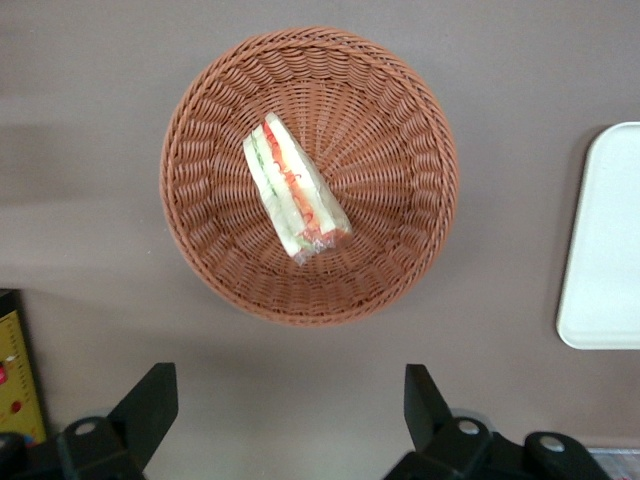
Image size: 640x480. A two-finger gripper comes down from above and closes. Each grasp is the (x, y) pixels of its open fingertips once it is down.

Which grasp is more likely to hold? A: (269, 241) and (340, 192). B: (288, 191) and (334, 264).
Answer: A

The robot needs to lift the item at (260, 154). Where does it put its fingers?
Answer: [[254, 227], [341, 183]]

